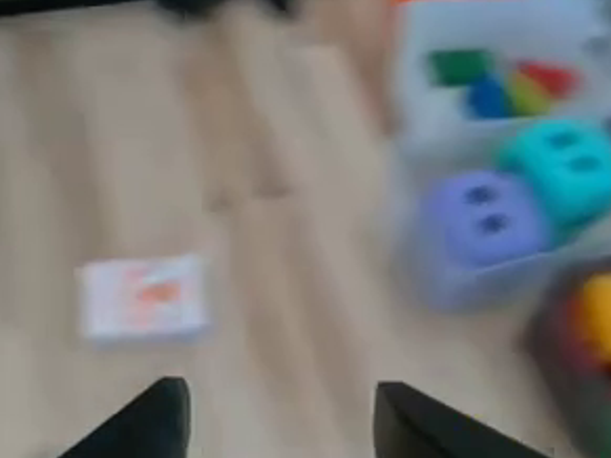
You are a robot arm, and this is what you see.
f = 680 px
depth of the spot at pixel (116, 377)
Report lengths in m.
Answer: Seen from the camera, the spot at pixel (116, 377) lies at a depth of 0.500 m.
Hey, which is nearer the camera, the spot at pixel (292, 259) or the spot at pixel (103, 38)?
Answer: Depth-wise, of the spot at pixel (292, 259) and the spot at pixel (103, 38), the nearer is the spot at pixel (292, 259).
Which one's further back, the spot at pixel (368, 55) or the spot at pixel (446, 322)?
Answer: Ranking the spot at pixel (368, 55) and the spot at pixel (446, 322) by depth, the farther comes out as the spot at pixel (368, 55).
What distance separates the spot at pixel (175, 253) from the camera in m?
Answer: The spot at pixel (175, 253) is at a depth of 0.575 m.
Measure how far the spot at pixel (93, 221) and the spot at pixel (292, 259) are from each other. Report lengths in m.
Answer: The real-world distance between the spot at pixel (93, 221) and the spot at pixel (292, 259) is approximately 0.175 m.
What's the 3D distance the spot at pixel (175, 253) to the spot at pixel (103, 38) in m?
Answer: Measured in 3D, the distance from the spot at pixel (175, 253) to the spot at pixel (103, 38) is 0.279 m.
